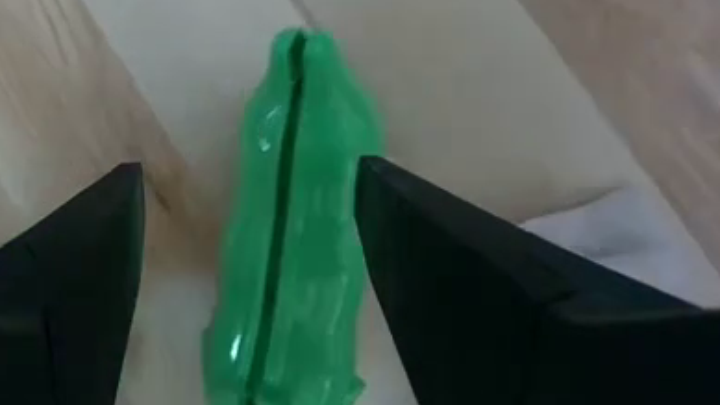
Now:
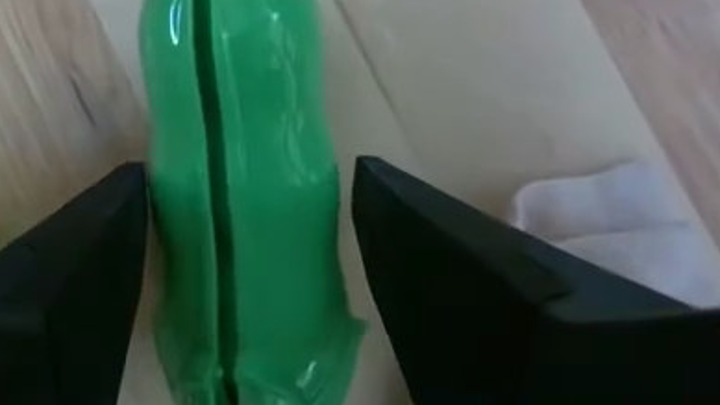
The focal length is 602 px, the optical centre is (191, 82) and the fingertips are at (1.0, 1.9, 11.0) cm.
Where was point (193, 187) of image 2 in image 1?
[256, 261]
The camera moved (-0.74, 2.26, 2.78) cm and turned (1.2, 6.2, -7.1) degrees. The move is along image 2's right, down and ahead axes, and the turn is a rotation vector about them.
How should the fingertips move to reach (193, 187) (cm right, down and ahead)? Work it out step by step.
Same point in image 1: (256, 261)
Lens distortion: small
Without the rotation = (256, 261) rotated by (-1.2, -6.2, 7.1) degrees = (168, 277)
Shift in y = 277 - 187 = 90 px
Pixels from centre = 277 - 82 = 195 px
Depth = (focal length · move down - pixels from centre · move ahead) / shift = (602 · 2.26 - 195 · 2.78) / 90 = (1360.52 - 542.1) / 90 = 818.42 / 90 = 9.1 cm
Right of the camera = (x - centre x) · depth / focal length = (193 - 191) · 9.1 / 602 = 0.0 cm
Down from the camera = (y - centre y) · depth / focal length = (187 - 82) · 9.1 / 602 = 1.6 cm
Offset = (right, down, depth) - fingertips = (0.0, 1.6, 9.1) - (1.0, 1.9, 11.0) = (-1.0, -0.3, -1.9) cm
Would the fingertips close on that exact spot? yes
